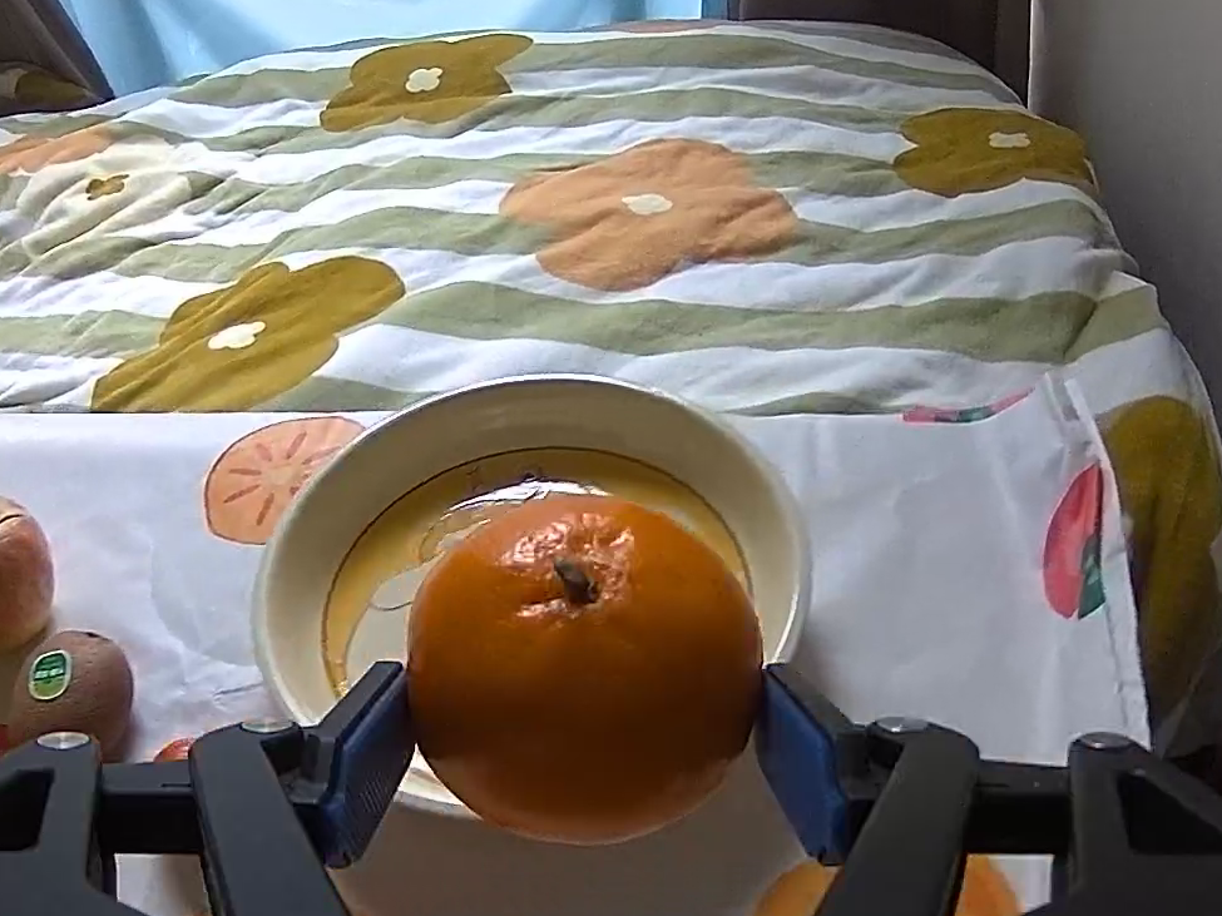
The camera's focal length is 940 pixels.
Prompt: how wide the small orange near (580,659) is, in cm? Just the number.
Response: 4.9

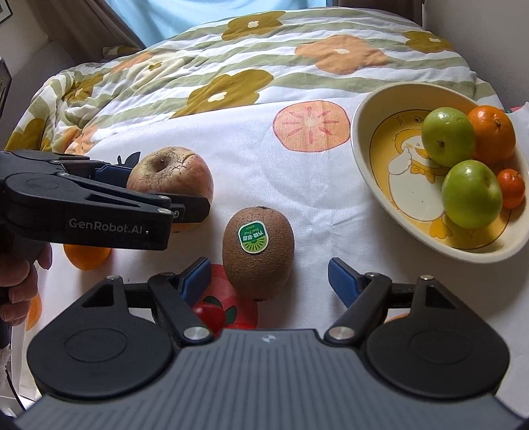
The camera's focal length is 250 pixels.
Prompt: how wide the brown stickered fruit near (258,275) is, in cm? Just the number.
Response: 4.6

